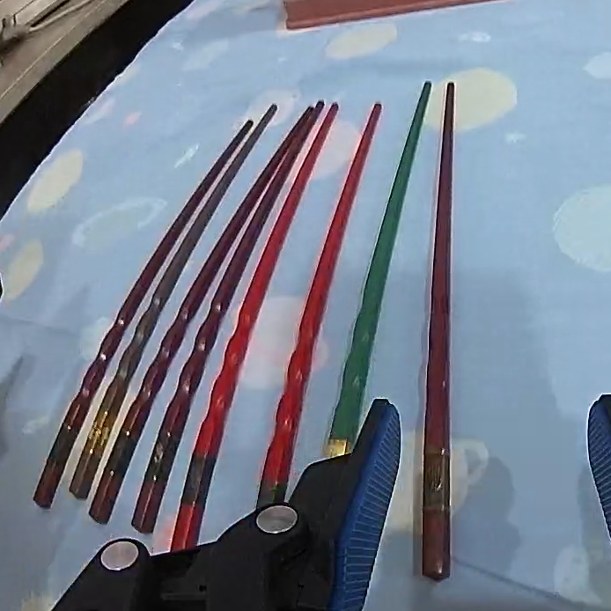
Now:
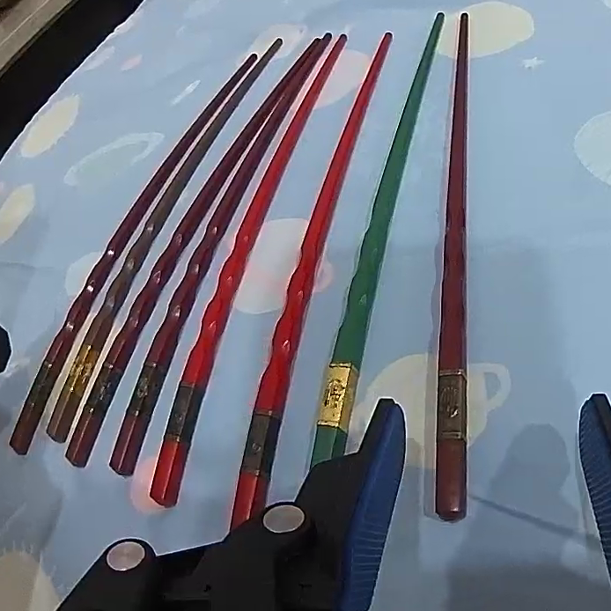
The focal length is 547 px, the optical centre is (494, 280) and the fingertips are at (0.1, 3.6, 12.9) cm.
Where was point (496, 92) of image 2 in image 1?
[480, 168]
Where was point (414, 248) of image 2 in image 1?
[402, 330]
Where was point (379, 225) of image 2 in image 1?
[371, 306]
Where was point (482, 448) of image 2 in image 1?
[463, 518]
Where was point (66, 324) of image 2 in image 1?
[82, 389]
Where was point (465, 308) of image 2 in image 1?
[448, 391]
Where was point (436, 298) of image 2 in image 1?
[422, 380]
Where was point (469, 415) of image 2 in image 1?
[452, 489]
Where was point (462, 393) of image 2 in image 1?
[445, 470]
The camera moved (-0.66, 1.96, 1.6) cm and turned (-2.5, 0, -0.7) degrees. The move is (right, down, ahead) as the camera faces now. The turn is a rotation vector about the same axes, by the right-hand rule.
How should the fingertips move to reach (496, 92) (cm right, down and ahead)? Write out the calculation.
In image 1: (480, 168)
Lens distortion: too large to triangulate
Depth ≈ 22.3 cm
Right of the camera ≈ 0.1 cm
Down from the camera ≈ -8.0 cm
Offset = (right, down, depth) - fingertips = (0.1, -8.0, 22.3) - (0.1, 3.6, 12.9) = (0.0, -11.6, 9.4) cm
Would closing now pinch that exact spot? no
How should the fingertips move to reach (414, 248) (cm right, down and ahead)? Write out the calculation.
In image 1: (402, 330)
Lens distortion: small
Without the rotation = (402, 330) rotated by (2.5, 0, 0.7) degrees = (402, 305)
Parallax in y = 305 - 248 = 57 px
Pixels from centre = 305 - 280 = 25 px
Depth = (focal length × move down - pixels from centre × move ahead) / parallax = (547 × 1.96 - 25 × 1.6) / 57 = (1072.12 - 40) / 57 = 1032.12 / 57 = 18.1 cm
Right of the camera = (x - centre x) × depth / focal length = (414 - 494) × 18.1 / 547 = -2.6 cm
Down from the camera = (y - centre y) × depth / focal length = (248 - 280) × 18.1 / 547 = -1.1 cm
Offset = (right, down, depth) - fingertips = (-2.6, -1.1, 18.1) - (0.1, 3.6, 12.9) = (-2.7, -4.7, 5.2) cm
Would closing now pinch that exact spot? no
